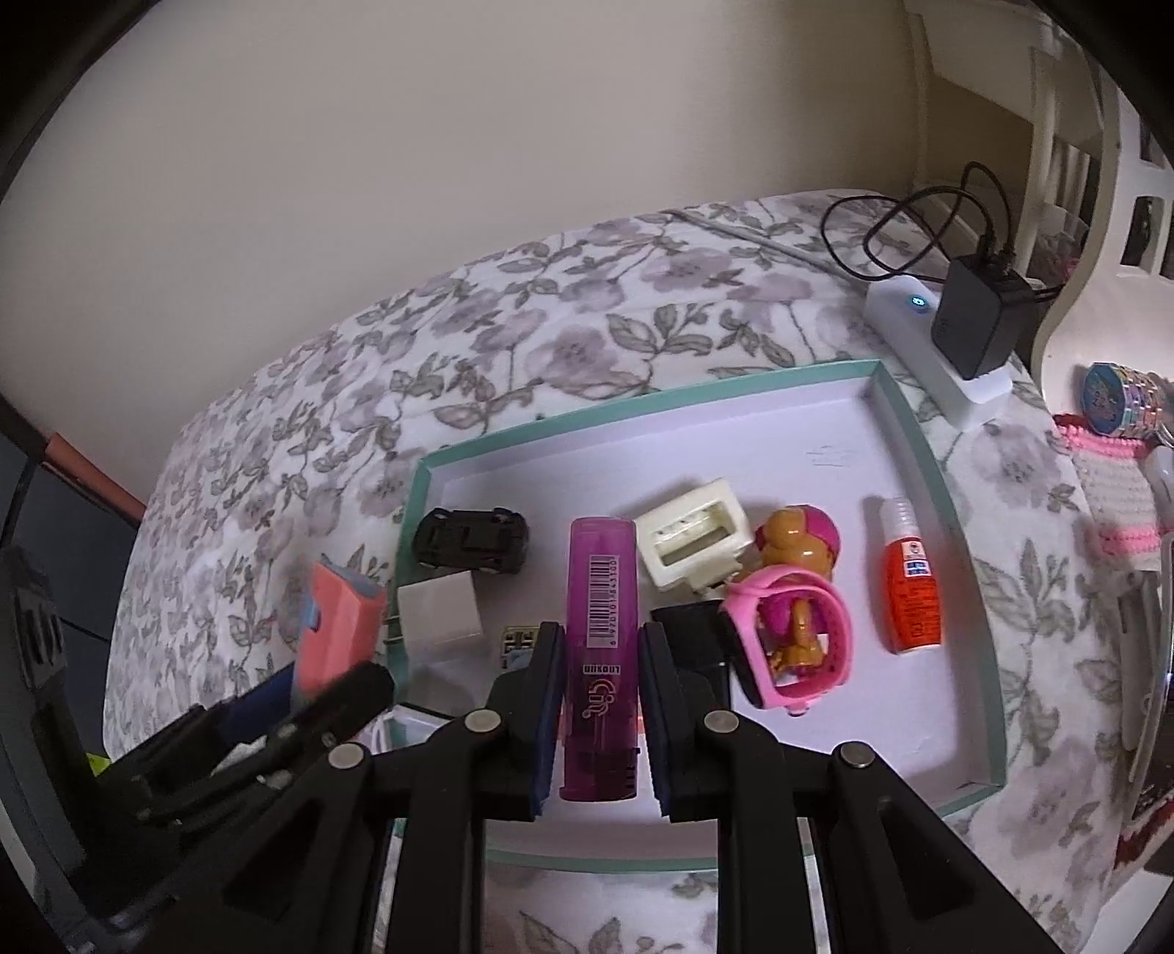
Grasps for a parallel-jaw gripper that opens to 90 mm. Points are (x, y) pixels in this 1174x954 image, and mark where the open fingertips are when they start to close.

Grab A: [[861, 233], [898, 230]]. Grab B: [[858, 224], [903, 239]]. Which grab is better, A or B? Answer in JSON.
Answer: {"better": "B", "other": "slips"}

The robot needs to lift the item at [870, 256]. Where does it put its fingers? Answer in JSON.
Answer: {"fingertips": [[861, 224], [902, 236]]}

